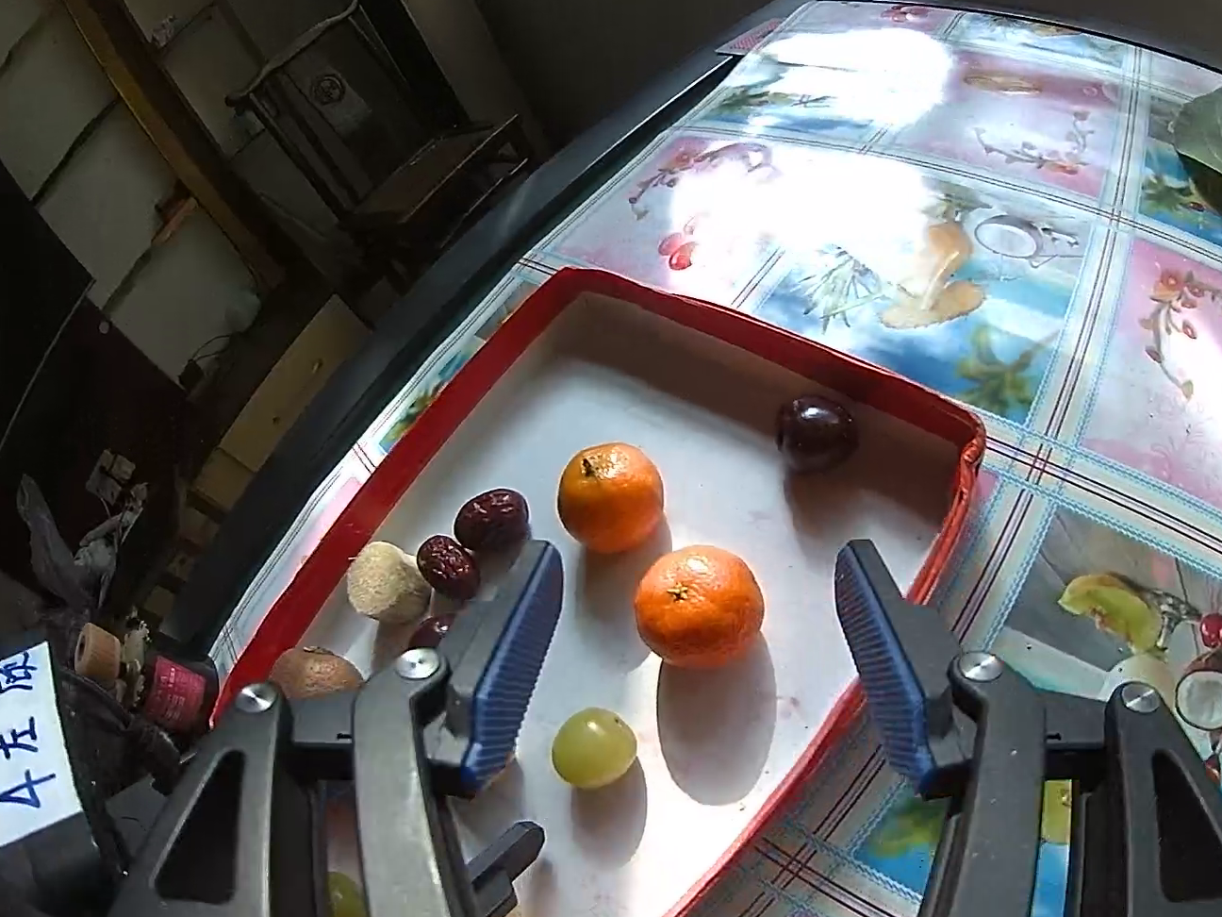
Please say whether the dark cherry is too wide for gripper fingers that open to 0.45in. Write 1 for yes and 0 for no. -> 1
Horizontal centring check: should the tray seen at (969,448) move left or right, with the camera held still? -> Left
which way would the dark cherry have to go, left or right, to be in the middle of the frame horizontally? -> Left
